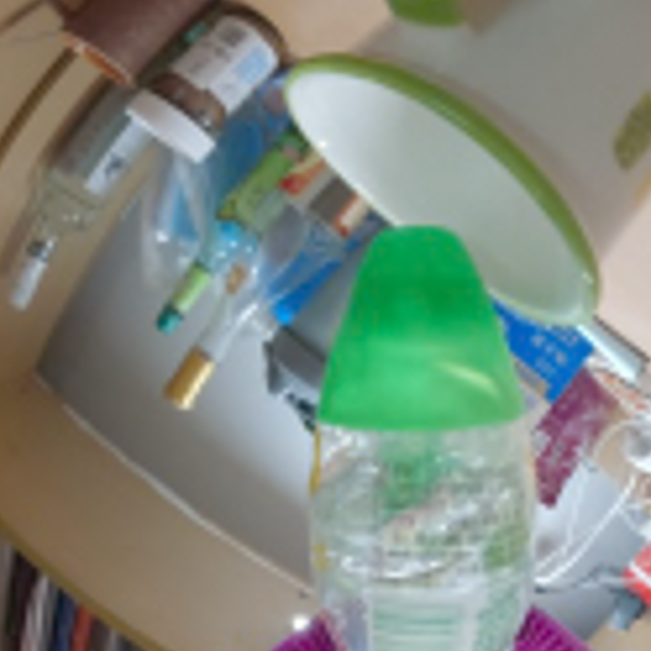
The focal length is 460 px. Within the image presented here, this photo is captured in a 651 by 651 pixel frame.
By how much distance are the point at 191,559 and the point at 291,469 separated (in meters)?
0.248

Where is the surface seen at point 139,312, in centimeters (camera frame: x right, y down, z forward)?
(-29.8, -3.3, 68.8)

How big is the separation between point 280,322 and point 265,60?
0.760 feet

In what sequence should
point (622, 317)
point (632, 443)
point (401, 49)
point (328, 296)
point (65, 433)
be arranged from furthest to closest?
1. point (65, 433)
2. point (632, 443)
3. point (328, 296)
4. point (622, 317)
5. point (401, 49)

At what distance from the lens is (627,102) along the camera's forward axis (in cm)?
7.8

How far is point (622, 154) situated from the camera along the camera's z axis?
0.081 metres

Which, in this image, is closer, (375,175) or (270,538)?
(375,175)

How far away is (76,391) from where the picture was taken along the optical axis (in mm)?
698

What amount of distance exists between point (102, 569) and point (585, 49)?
0.474 meters

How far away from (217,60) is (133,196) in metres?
0.445

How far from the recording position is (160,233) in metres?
0.423

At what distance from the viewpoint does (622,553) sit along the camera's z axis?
1.956ft

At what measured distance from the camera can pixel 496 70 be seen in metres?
0.074

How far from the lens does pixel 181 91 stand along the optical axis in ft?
0.917

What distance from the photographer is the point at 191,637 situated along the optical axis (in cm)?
33.7

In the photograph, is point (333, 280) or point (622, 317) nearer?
point (622, 317)

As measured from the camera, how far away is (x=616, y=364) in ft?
1.084

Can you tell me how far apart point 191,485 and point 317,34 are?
65.3cm

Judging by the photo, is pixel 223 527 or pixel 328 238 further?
pixel 223 527

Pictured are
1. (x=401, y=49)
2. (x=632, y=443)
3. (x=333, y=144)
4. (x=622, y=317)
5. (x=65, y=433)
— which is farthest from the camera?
(x=65, y=433)

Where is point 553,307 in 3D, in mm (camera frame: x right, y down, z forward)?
(60, -7, 113)

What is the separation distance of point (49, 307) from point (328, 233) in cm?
40.0

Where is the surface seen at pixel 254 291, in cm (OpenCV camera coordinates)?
(-6.1, -3.0, 39.0)
